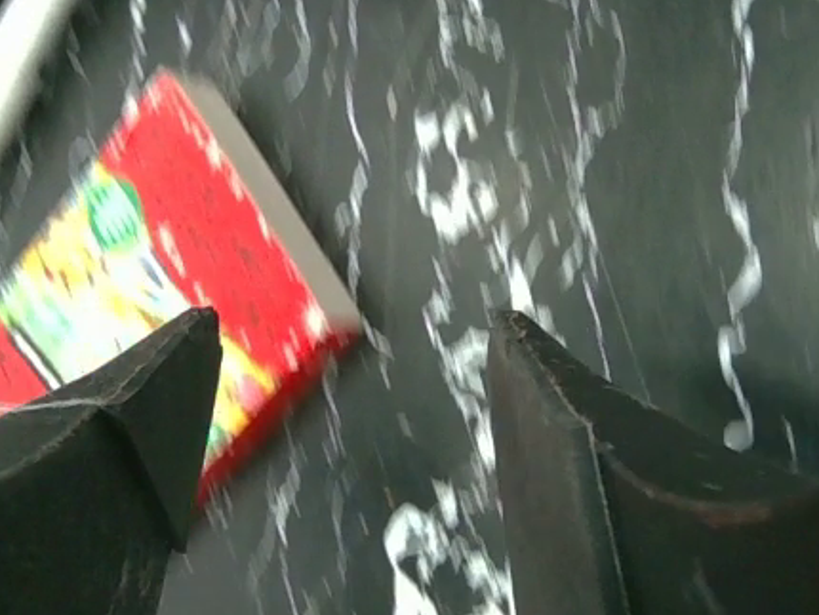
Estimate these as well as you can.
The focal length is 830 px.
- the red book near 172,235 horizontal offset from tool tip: Left: 8 centimeters
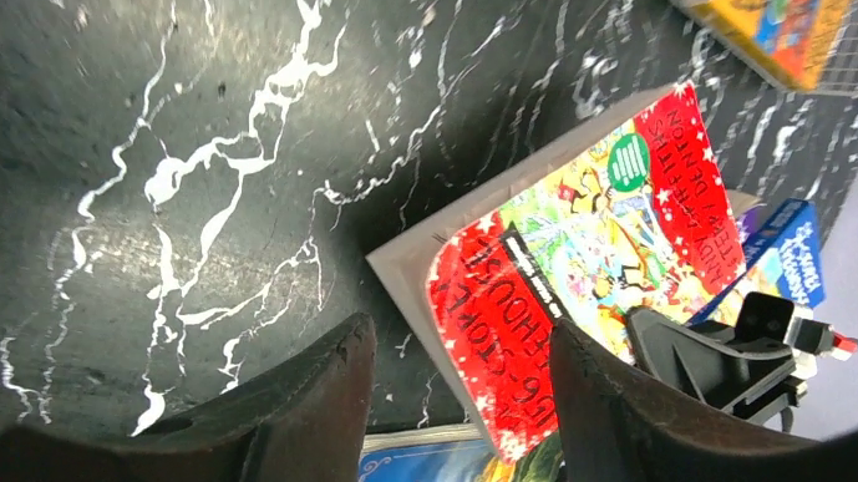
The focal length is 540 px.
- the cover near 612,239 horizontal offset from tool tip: Right: 8 centimeters
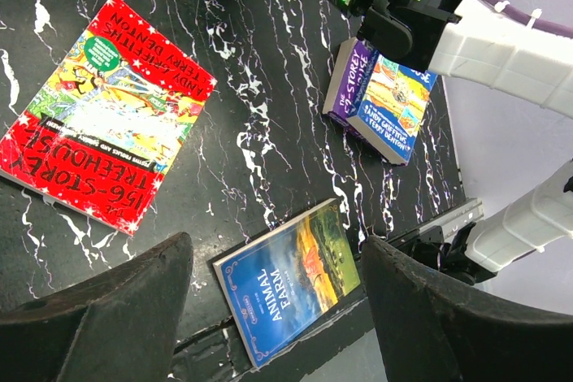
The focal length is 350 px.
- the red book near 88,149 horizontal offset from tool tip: Left: 17 centimeters
